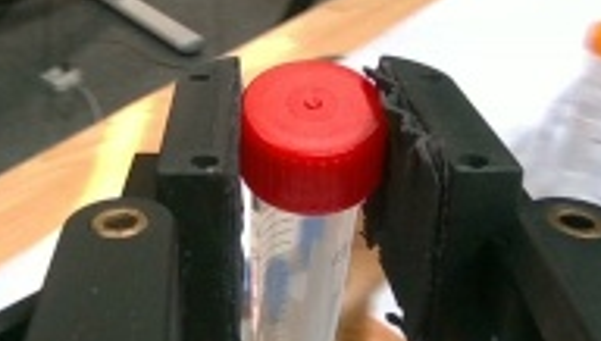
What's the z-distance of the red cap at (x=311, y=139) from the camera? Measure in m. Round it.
Depth: 0.08 m.
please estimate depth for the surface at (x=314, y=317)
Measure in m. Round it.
Close to 0.11 m.
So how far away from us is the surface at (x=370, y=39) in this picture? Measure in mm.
About 611 mm.
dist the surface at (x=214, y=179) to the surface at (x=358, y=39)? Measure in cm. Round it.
It comes to 55 cm.
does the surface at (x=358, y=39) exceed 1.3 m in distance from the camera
No
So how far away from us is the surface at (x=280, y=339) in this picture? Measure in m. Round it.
It's roughly 0.11 m from the lens.
